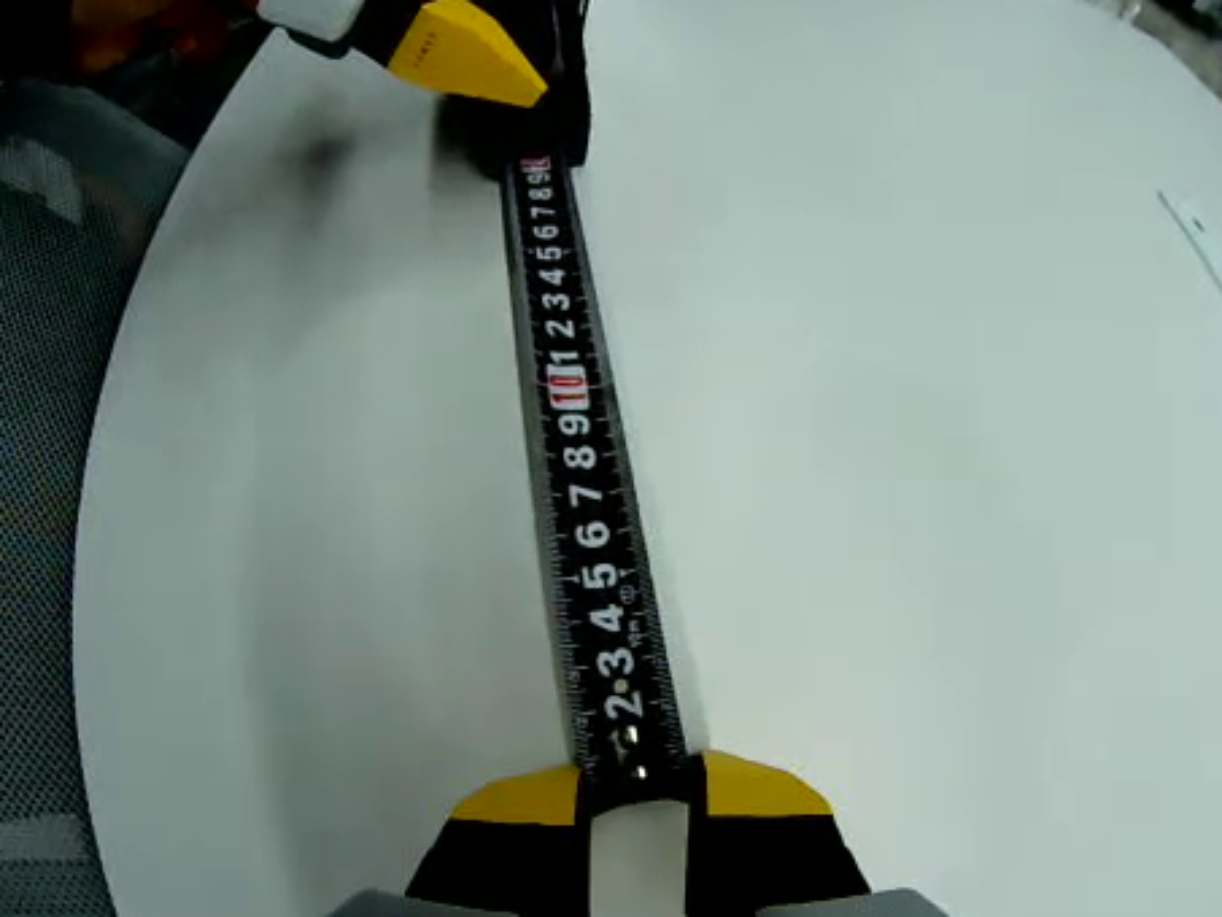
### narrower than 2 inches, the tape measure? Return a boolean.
true

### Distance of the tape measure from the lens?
Around 4.2 inches.

